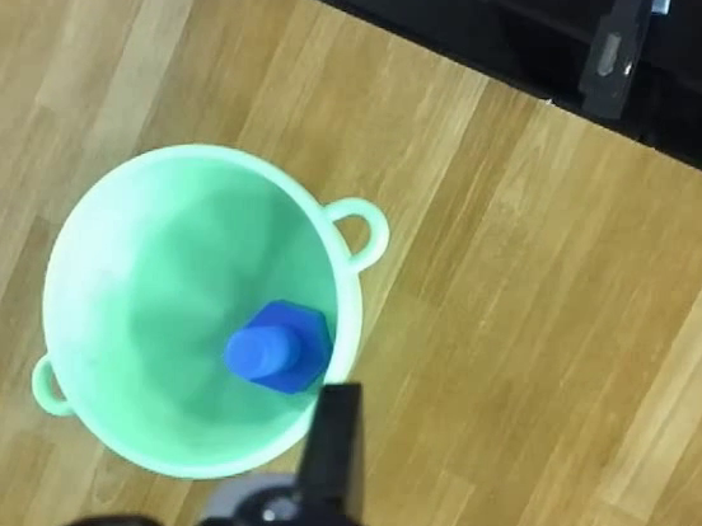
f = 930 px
**Do you know how wide the light green two-handled bowl is?**
roughly 15.9 cm

